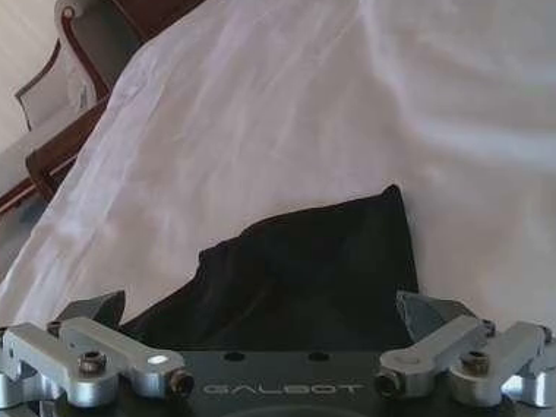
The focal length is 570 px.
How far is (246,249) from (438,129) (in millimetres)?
170

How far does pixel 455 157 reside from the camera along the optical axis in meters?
0.404

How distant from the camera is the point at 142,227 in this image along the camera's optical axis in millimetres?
623

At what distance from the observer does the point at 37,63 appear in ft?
11.791

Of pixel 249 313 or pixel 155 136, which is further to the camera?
pixel 155 136

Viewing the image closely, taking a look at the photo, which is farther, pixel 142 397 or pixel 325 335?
pixel 325 335

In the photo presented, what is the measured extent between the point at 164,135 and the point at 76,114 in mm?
2490

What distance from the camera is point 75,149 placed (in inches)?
68.04

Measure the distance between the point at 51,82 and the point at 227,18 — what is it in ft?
9.332

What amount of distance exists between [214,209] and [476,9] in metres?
0.300

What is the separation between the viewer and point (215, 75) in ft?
2.850

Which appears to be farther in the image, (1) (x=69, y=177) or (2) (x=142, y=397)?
(1) (x=69, y=177)

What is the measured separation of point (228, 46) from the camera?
0.941 meters

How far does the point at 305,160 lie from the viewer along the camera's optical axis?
1.682 ft

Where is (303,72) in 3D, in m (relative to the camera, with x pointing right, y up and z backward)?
(0.029, 0.155, -0.648)

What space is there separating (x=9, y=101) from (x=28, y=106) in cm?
22.2

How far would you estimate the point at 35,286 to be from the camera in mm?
724

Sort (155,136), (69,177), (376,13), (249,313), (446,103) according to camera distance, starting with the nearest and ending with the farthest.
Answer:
(249,313) → (446,103) → (376,13) → (155,136) → (69,177)

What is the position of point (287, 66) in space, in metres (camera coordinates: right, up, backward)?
(0.011, 0.175, -0.699)

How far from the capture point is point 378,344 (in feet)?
1.063

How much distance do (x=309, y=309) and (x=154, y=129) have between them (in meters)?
0.554

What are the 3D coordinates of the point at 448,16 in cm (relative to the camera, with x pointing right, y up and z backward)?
(15.7, 17.7, -53.0)

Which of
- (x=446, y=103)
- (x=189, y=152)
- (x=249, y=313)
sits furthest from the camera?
(x=189, y=152)
